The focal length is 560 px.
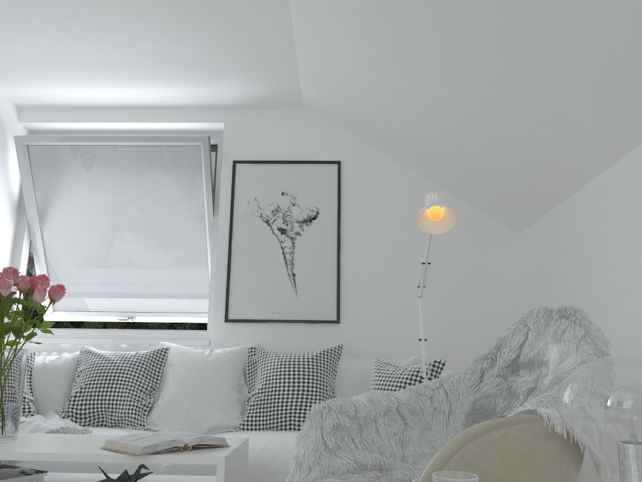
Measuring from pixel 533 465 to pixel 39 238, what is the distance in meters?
3.66

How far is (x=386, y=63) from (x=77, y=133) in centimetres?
242

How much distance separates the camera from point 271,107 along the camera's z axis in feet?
12.4

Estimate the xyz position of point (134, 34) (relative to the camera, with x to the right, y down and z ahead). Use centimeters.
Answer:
(-100, -110, 297)

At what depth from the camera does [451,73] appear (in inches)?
96.1

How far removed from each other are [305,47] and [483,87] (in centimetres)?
106

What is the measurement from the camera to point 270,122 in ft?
12.4

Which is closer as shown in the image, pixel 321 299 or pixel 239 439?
pixel 239 439

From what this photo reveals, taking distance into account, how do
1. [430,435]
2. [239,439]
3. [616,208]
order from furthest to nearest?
[616,208] > [239,439] > [430,435]

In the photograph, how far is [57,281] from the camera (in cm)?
400

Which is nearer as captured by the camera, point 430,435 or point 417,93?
point 430,435

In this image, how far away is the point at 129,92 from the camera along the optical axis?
142 inches

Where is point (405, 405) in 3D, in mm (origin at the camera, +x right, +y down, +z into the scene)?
(268, 516, 1751)

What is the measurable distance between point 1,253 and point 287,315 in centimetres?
193

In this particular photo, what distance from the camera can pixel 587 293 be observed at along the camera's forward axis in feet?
8.49

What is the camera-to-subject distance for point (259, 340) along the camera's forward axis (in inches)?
136

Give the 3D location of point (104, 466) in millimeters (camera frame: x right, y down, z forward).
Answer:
(-899, 935, 2306)

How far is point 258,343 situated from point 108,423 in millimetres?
975

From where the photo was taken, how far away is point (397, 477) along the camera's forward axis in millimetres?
1484

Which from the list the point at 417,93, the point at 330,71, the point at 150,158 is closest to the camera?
the point at 417,93

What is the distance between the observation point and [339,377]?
2954mm

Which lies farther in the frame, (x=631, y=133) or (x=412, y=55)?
(x=412, y=55)

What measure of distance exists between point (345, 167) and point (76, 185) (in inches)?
72.1
